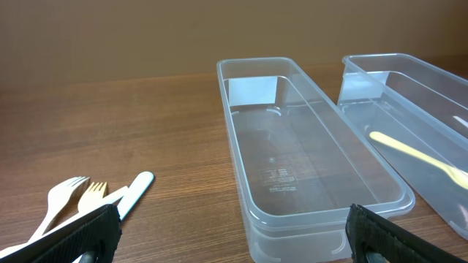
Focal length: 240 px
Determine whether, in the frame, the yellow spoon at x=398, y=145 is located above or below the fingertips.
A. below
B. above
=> B
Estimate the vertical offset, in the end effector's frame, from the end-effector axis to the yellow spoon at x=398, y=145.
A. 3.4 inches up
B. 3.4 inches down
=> B
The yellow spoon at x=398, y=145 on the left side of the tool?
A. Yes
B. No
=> B
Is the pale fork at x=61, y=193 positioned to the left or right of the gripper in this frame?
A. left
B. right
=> A
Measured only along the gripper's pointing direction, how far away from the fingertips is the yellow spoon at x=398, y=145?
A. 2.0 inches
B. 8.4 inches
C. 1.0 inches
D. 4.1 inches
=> B
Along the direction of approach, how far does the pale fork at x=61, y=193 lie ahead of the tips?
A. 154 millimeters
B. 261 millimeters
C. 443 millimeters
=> A
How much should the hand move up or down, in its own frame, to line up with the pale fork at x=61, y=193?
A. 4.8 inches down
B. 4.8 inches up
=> A
